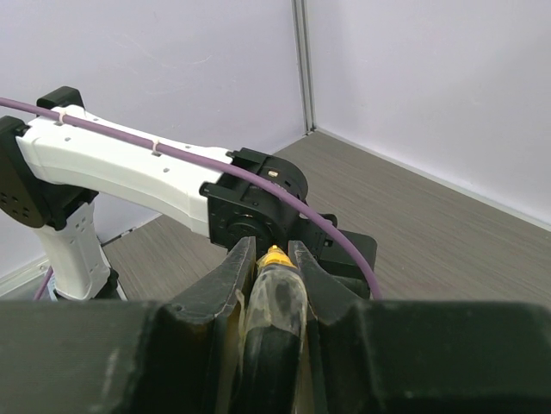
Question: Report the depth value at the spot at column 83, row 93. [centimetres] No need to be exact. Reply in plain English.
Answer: Along the camera's viewing axis, the spot at column 83, row 93 is 69 centimetres out.

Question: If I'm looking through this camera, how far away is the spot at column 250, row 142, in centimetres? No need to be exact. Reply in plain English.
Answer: From where the picture was taken, the spot at column 250, row 142 is about 101 centimetres away.

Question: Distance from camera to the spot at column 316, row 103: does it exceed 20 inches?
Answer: Yes

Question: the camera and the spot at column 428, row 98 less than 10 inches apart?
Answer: No

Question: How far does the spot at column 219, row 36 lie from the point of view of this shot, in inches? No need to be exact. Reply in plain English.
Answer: From the viewpoint of this photo, the spot at column 219, row 36 is 32 inches away.

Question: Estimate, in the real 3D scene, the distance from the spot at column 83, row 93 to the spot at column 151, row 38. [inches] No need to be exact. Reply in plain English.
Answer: The spot at column 151, row 38 lies at a distance from the spot at column 83, row 93 of about 7 inches.

